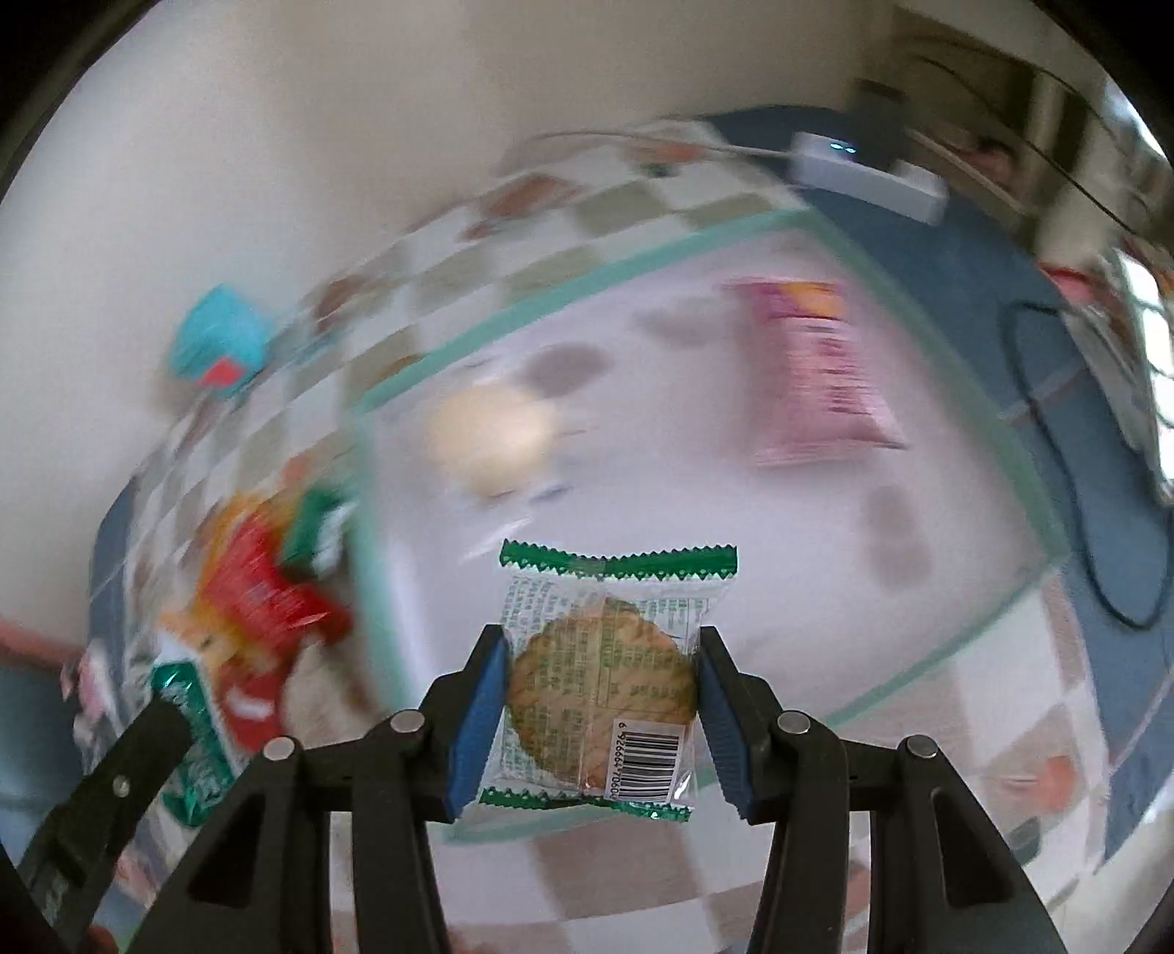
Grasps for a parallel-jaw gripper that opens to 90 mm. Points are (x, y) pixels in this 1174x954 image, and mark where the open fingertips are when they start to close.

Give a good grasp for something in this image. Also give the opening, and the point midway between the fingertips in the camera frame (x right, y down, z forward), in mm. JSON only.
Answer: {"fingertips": [[717, 385], [884, 375]], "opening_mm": 84, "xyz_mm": [97, -64, 185]}

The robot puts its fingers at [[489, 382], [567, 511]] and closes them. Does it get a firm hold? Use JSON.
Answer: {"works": true}

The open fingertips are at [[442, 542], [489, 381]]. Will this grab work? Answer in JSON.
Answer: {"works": true}

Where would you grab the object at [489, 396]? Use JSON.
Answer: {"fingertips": [[449, 507], [562, 400]]}

